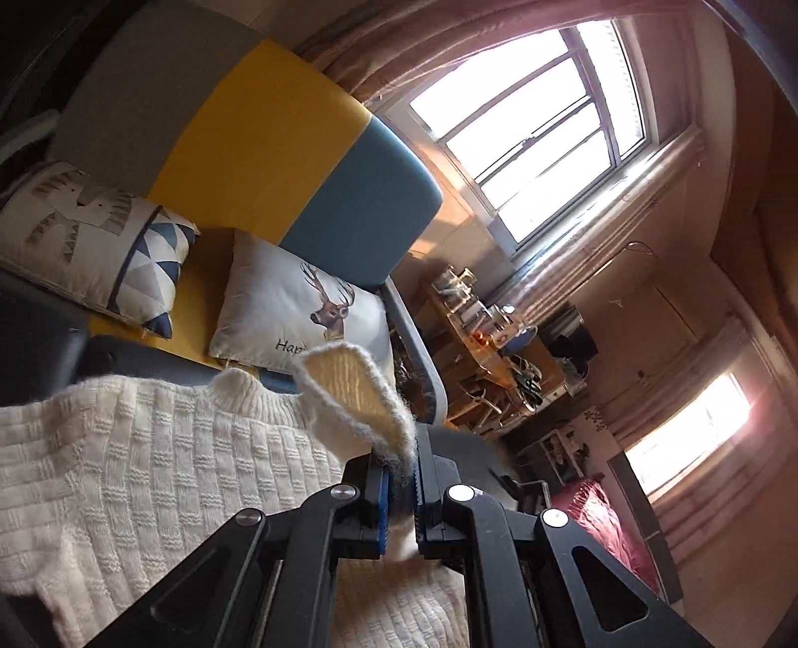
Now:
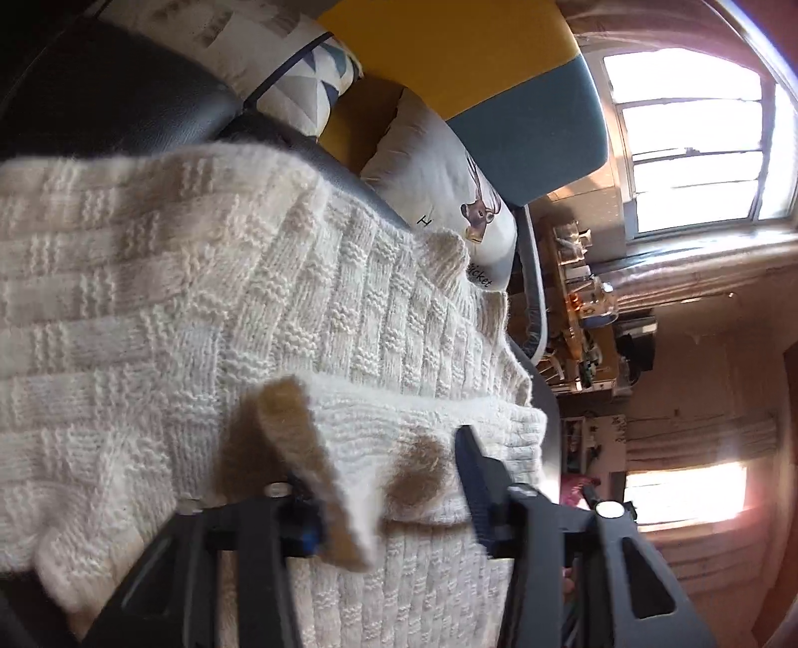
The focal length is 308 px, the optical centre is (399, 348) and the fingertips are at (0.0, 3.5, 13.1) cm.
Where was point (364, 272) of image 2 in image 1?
[171, 426]
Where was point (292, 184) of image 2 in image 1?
[109, 394]
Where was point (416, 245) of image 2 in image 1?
[209, 392]
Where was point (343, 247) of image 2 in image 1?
[153, 416]
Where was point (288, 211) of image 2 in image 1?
[114, 408]
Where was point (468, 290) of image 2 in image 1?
[278, 402]
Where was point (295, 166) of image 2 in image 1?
[106, 384]
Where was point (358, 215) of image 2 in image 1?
[158, 392]
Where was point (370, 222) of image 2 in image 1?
[168, 393]
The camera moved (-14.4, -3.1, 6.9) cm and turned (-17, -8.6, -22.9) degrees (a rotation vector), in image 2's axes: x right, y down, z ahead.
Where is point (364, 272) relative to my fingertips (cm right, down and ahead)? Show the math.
Match in image 1: (171, 426)
Lens distortion: too large to triangulate
Depth ~ 16.7 cm
Right of the camera = (x - centre x) * depth / focal length = (364 - 399) * 16.7 / 308 = -1.9 cm
Down from the camera = (y - centre y) * depth / focal length = (272 - 348) * 16.7 / 308 = -4.1 cm
Offset = (right, down, depth) - fingertips = (-1.9, -4.1, 16.7) - (0.0, 3.5, 13.1) = (-1.9, -7.6, 3.6) cm
Between the fingers? no
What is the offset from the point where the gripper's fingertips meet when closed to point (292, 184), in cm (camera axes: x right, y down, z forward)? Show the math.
Match in image 1: (109, 394)
Lens distortion: too large to triangulate
Depth ~ 11.2 cm
Right of the camera ~ -4.6 cm
Down from the camera ~ -7.0 cm
Offset = (right, down, depth) - fingertips = (-4.6, -7.0, 11.2) - (0.0, 3.5, 13.1) = (-4.6, -10.5, -1.9) cm
Between the fingers? no
